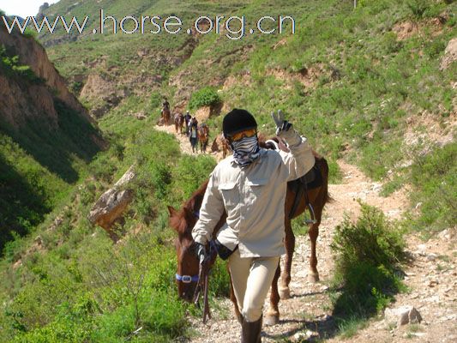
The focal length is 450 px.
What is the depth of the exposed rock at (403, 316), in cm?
407.8
